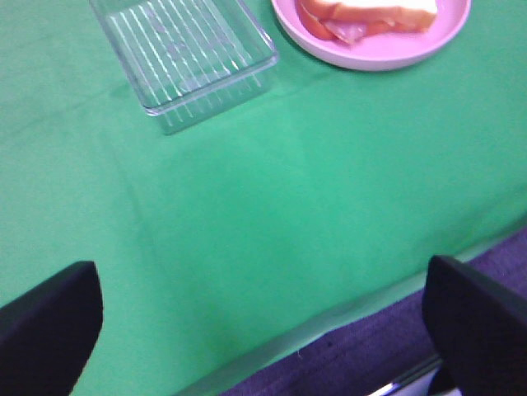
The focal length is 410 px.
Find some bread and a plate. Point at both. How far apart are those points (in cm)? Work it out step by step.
Bread: at (348, 21), depth ≈ 40.8 cm
Plate: at (389, 51), depth ≈ 42.4 cm
Gap in the image plane ≈ 5.2 cm
Depth gap = 42.4 − 40.8 = 1.6 cm
Distance = √(gap in the image plane² + depth gap²) = √(5.2² + 1.6²) = 5.4 cm
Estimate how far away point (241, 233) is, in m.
0.355
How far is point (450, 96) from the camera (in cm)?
40.9
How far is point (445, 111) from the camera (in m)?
0.402
